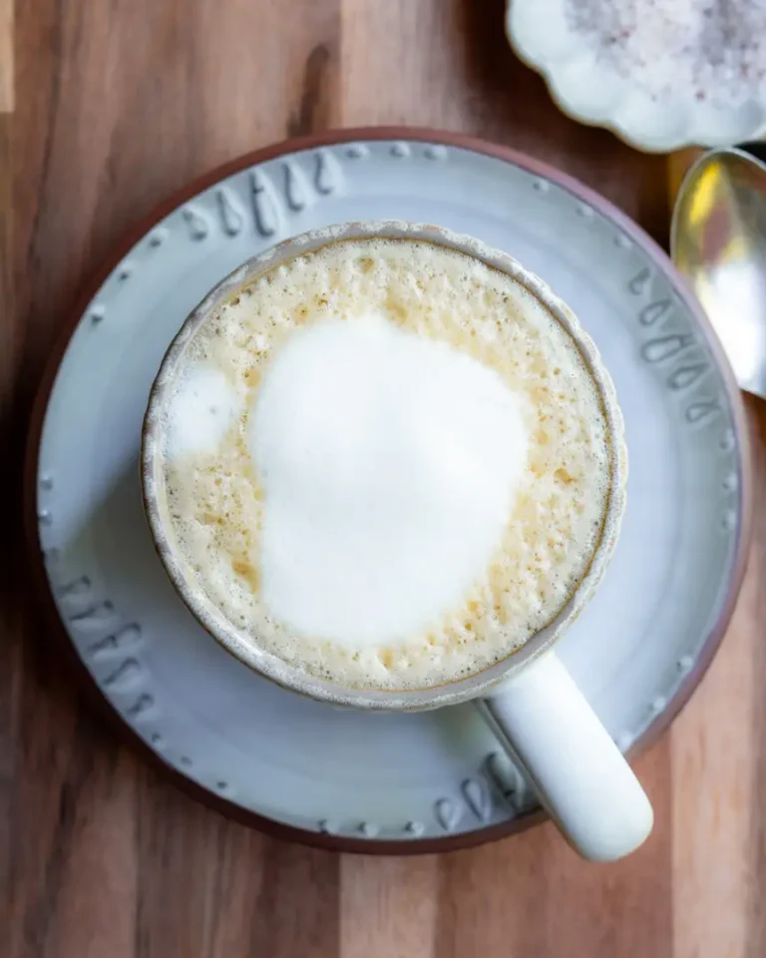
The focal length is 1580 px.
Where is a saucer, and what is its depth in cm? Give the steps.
Pixel: (323, 738)
Opposite edges: (94, 679), (692, 304)
Apparent size = √((692 - 94)² + (679 - 304)²) = 706 px
Physical size ≈ 15.6 cm
Distance from the camera = focal length × physical size / apparent size = 1580 × 15.6 / 706 = 34.9 cm
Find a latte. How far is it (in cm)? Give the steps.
Pixel: (387, 462)
Opposite edges: (195, 334), (571, 590)
Apparent size = √((571 - 195)² + (590 - 334)²) = 455 px
Physical size ≈ 8.8 cm
Distance from the camera = focal length × physical size / apparent size = 1580 × 8.8 / 455 = 30.6 cm
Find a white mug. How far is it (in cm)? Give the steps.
Pixel: (506, 686)
Opposite edges: (236, 271), (630, 850)
Apparent size = √((630 - 236)² + (850 - 271)²) = 700 px
Physical size ≈ 13.3 cm
Distance from the camera = focal length × physical size / apparent size = 1580 × 13.3 / 700 = 30.0 cm
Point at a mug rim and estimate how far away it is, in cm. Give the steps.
Pixel: (227, 627)
Opposite edges: (363, 224), (391, 707)
Apparent size = √((391 - 363)² + (707 - 224)²) = 484 px
Physical size ≈ 9.2 cm
Distance from the camera = focal length × physical size / apparent size = 1580 × 9.2 / 484 = 30.0 cm
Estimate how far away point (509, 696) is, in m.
0.300
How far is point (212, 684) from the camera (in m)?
0.352
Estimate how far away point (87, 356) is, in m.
0.347
